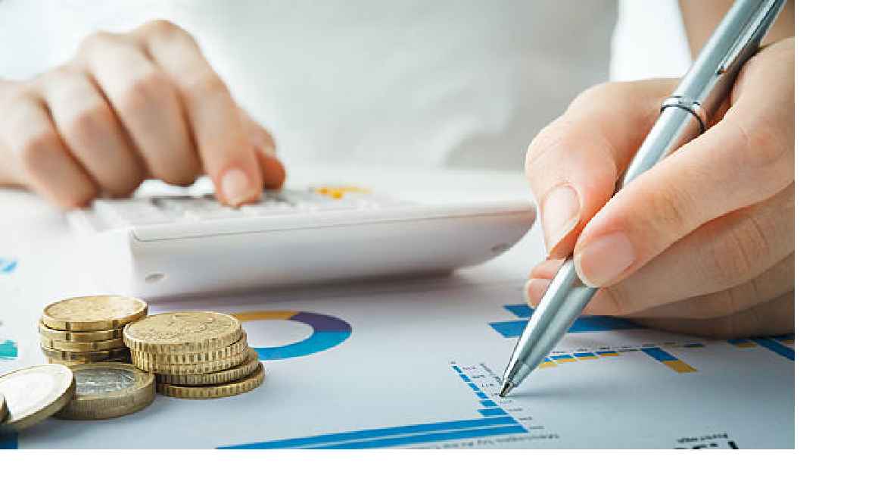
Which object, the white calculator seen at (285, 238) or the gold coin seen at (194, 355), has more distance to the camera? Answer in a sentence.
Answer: The white calculator is the farther one.
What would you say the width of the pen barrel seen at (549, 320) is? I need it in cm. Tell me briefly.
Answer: 0.8 cm wide.
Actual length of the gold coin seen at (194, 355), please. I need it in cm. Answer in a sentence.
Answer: That's around 2.4 cm.
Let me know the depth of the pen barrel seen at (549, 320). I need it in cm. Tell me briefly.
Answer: Somewhere near 28.6 cm.
